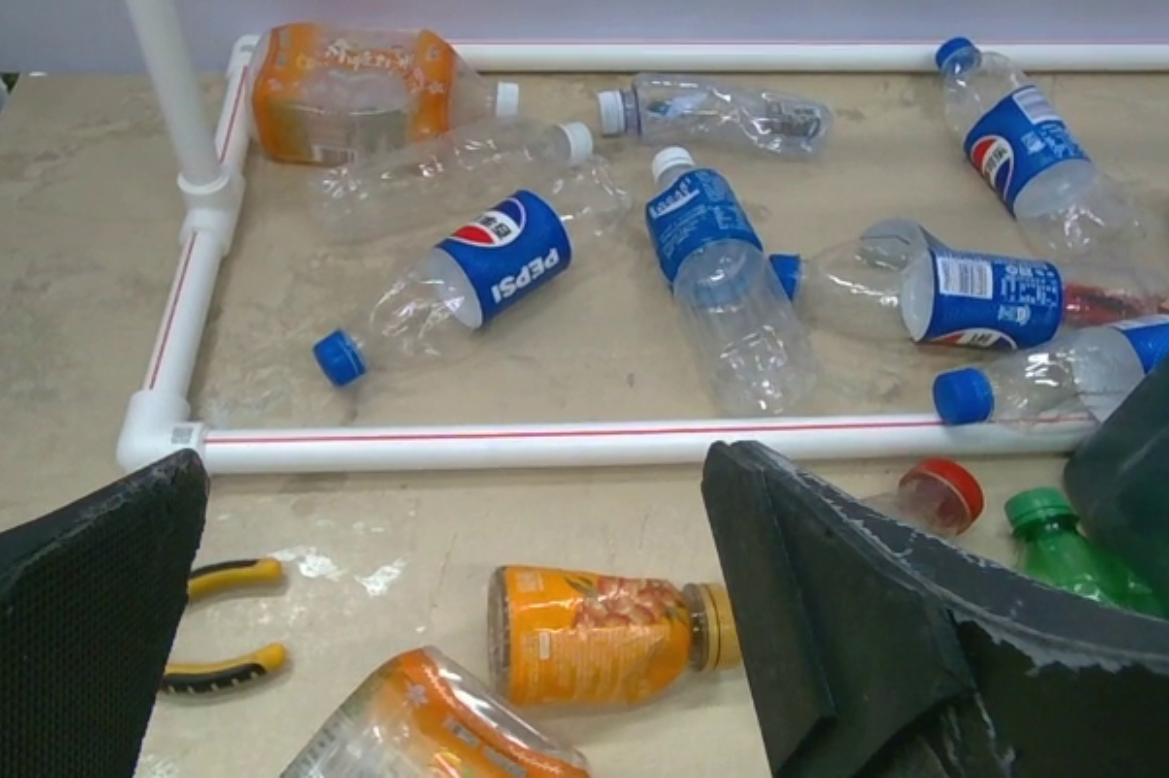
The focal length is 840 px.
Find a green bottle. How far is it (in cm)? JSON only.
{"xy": [1061, 559], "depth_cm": 41.7}
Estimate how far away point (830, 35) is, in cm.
73.1
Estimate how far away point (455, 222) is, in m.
0.598
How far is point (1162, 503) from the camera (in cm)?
40.4
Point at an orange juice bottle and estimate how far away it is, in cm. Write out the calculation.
Pixel: (597, 637)
Edges: (614, 577), (614, 705)
Size in the image = 705 − 577 = 128 px
Actual size ≈ 5.7 cm
Depth = focal length × actual size / size in the image = 840 × 5.7 / 128 = 37.4 cm
